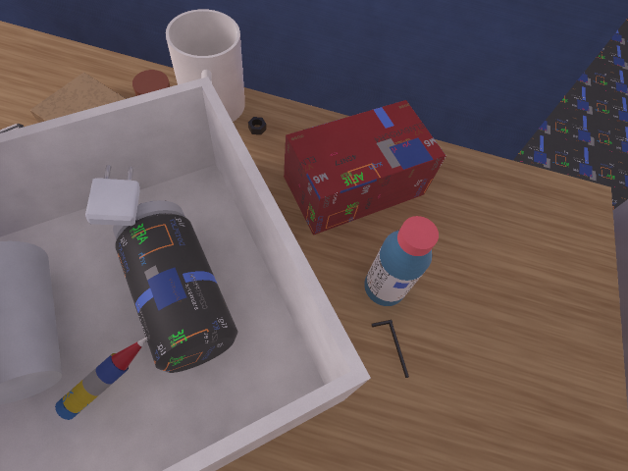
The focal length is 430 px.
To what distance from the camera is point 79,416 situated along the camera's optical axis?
36.3 cm

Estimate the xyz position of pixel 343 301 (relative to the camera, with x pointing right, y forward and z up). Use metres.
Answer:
(0.030, 0.435, -0.067)

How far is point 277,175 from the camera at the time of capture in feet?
1.64

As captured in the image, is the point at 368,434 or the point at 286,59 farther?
the point at 286,59

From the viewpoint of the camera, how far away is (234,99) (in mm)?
503

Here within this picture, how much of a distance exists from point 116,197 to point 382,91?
645 millimetres

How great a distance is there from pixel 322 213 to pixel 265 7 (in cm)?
53.4

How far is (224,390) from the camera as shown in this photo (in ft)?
1.26

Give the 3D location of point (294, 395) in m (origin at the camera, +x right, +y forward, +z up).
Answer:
(-0.017, 0.386, -0.144)

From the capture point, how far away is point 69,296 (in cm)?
41.0

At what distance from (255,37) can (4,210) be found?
0.60m

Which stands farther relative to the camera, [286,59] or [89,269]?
[286,59]

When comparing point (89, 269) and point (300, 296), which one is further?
point (89, 269)

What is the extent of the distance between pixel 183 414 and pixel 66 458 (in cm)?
9.4

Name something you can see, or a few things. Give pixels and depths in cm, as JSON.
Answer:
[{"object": "box", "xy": [360, 165], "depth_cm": 42.4}, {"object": "marker", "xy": [97, 382], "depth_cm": 33.9}, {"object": "bottle", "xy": [401, 261], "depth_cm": 35.7}, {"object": "hex key", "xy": [395, 341], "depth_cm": 41.7}]

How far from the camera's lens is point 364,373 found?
286mm

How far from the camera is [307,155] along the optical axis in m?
0.42

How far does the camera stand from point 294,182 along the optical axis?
0.46 metres
